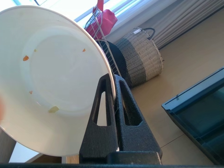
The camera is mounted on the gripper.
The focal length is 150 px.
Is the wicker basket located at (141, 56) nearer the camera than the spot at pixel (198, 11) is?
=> yes
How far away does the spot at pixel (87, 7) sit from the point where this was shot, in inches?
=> 54.1 in
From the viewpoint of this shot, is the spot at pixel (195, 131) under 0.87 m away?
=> yes
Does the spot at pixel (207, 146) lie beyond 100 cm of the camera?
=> no
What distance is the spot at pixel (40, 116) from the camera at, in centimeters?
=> 17.4 cm
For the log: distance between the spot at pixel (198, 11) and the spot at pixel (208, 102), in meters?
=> 0.856 m
